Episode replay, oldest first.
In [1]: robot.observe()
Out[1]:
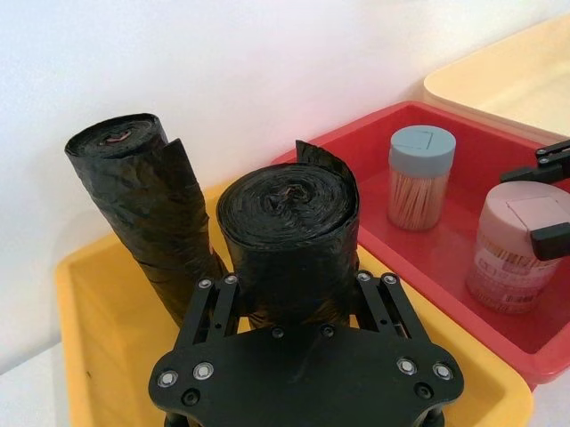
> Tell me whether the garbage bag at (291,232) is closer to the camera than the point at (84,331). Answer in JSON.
{"estimate": true}
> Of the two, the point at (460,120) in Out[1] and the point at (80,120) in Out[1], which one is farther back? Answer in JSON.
{"estimate": "point at (460,120) in Out[1]"}
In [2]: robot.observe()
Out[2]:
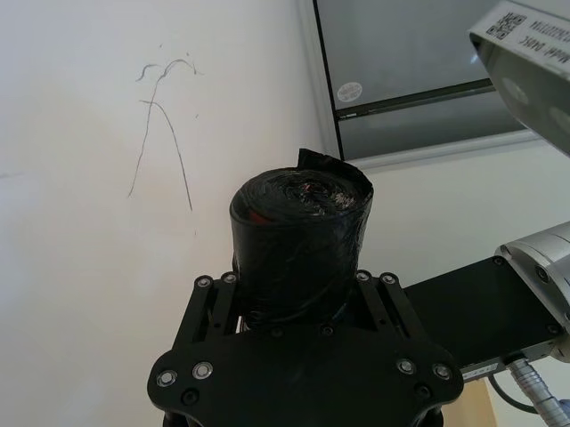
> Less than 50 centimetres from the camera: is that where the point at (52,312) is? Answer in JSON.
{"estimate": true}
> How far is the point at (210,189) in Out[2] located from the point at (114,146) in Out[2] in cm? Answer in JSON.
{"estimate_cm": 14}
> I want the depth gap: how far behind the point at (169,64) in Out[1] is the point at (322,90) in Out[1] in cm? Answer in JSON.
{"estimate_cm": 9}
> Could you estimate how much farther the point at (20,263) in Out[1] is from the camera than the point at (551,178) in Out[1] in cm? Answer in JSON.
{"estimate_cm": 4}
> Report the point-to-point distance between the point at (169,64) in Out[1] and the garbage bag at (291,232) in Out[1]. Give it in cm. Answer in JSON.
{"estimate_cm": 18}
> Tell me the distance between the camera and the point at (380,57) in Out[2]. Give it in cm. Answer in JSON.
{"estimate_cm": 81}
